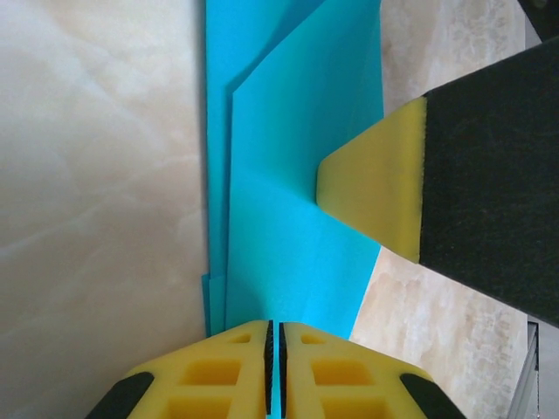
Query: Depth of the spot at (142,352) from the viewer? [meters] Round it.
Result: 0.08 m from the camera.
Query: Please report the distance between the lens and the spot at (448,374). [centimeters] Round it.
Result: It's roughly 23 cm from the lens.
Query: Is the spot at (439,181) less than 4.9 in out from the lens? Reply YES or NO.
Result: YES
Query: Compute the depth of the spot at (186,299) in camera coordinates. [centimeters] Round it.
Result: Around 8 cm.
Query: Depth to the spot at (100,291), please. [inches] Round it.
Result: Close to 3 in.
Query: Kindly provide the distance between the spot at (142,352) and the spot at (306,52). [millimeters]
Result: It's about 98 mm.
